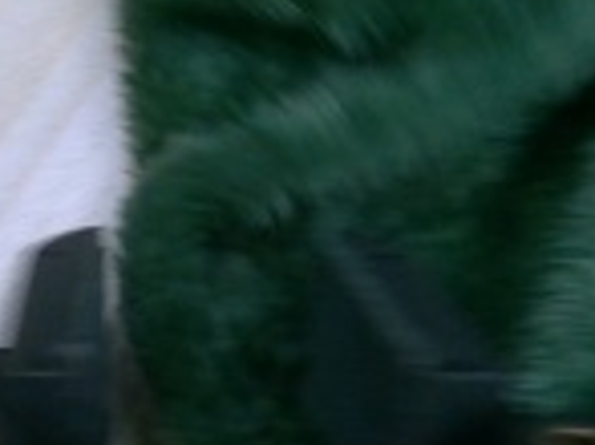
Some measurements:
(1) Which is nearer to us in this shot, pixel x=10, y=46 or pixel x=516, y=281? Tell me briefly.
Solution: Of pixel x=10, y=46 and pixel x=516, y=281, the lower depth value goes to pixel x=516, y=281.
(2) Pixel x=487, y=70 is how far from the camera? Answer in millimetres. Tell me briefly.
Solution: In camera coordinates, pixel x=487, y=70 has a depth of 103 millimetres.
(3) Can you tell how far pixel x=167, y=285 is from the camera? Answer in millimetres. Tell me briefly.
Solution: From where the picture was taken, pixel x=167, y=285 is about 94 millimetres away.
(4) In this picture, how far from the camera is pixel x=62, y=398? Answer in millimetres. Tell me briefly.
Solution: Measured from the camera, pixel x=62, y=398 is 72 millimetres away.
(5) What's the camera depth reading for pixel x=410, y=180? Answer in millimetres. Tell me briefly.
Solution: From the lens, pixel x=410, y=180 is about 101 millimetres away.
